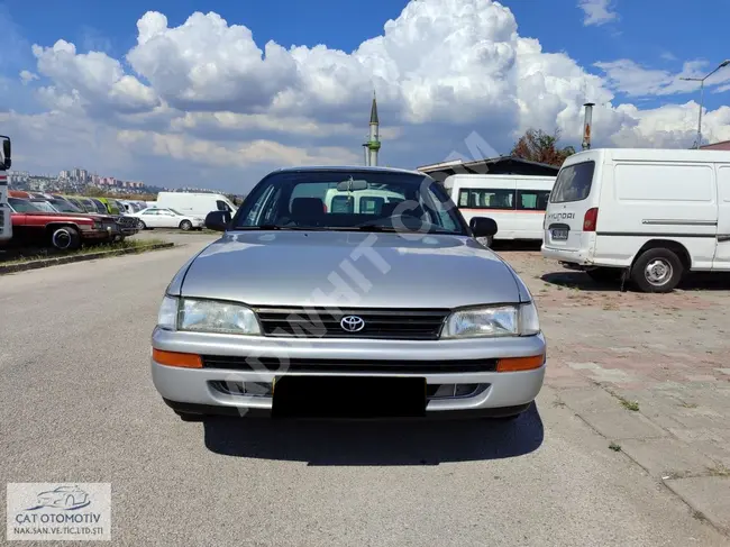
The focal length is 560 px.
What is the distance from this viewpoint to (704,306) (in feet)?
25.6

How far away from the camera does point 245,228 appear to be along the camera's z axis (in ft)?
12.1

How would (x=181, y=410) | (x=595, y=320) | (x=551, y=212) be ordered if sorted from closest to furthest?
1. (x=181, y=410)
2. (x=595, y=320)
3. (x=551, y=212)

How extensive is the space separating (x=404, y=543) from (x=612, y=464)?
130cm

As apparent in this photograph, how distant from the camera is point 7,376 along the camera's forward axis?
3.97 meters

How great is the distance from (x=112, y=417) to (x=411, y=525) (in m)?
1.97

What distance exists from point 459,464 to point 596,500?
641 mm

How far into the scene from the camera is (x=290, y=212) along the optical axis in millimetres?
3807

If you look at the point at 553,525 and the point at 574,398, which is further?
the point at 574,398

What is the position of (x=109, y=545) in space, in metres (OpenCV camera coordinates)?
(-0.96, 1.02, 2.08)

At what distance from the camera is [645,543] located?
215cm

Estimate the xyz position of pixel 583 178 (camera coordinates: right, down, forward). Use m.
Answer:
(3.51, -1.53, 8.93)

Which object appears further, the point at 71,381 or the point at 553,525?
the point at 71,381

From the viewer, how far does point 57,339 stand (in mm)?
5129

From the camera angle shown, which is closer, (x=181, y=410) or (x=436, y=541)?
(x=436, y=541)

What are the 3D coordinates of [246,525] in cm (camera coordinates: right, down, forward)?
(-47, 101, 223)

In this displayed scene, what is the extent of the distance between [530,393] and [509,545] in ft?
2.24

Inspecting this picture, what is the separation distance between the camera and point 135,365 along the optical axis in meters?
4.36

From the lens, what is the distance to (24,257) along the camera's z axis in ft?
40.4

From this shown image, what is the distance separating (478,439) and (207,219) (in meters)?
2.47

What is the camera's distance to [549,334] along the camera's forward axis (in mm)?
5734

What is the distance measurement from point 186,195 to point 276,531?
32453 mm

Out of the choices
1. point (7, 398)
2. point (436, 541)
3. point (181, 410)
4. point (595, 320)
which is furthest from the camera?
point (595, 320)
